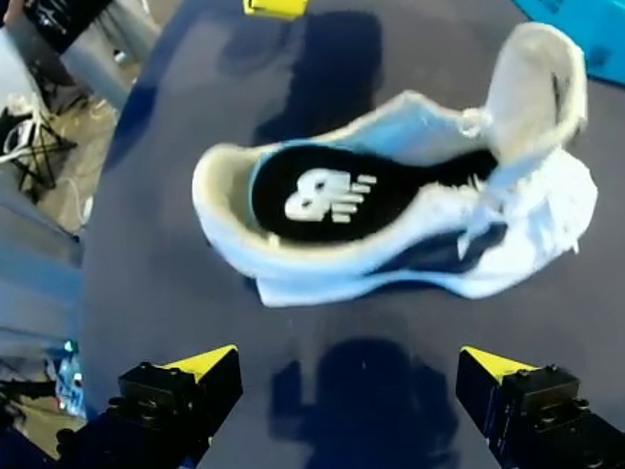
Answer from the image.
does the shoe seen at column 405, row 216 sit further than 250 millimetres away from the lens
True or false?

false

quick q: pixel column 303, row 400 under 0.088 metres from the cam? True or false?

false

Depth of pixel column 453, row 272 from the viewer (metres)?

roughly 0.177 metres

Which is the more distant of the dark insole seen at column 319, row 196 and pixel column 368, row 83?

pixel column 368, row 83

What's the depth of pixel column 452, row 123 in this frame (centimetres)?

roughly 14.3 centimetres

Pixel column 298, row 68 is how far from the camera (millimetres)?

roughly 314 millimetres

